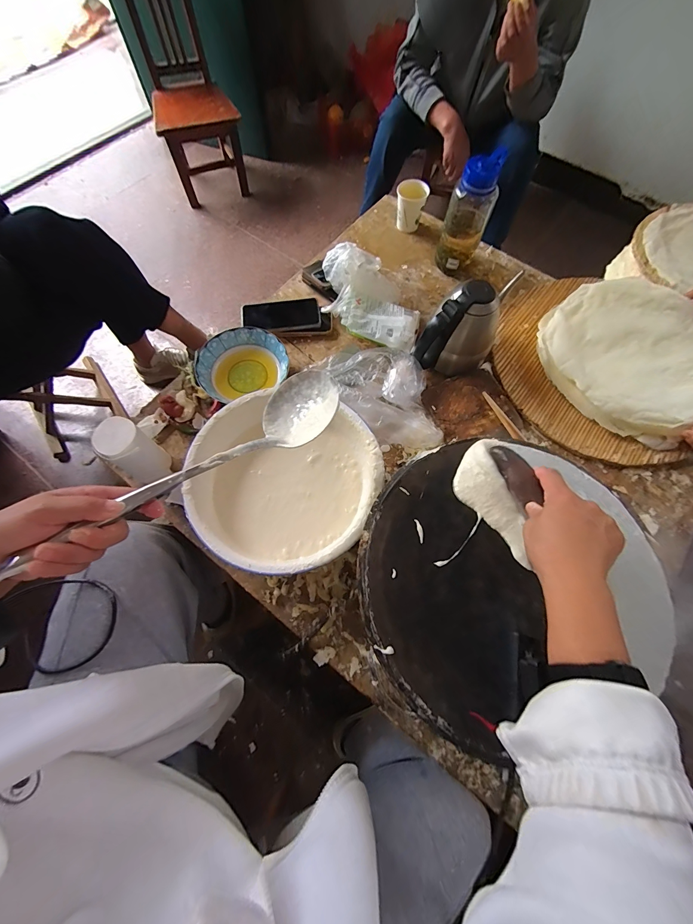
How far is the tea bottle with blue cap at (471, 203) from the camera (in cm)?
72.8
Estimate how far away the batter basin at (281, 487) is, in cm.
54.2
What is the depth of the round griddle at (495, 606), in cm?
42.2
